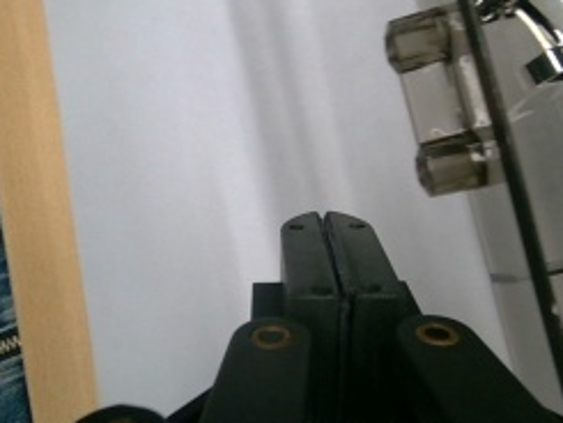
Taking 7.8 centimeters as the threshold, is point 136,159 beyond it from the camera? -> Yes.
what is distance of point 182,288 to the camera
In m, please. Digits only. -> 0.181
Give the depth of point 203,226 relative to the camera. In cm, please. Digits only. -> 18.3
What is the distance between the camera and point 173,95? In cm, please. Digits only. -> 18.9
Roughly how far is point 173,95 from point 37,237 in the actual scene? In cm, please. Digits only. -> 8.6
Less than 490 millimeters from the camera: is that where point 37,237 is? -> Yes.
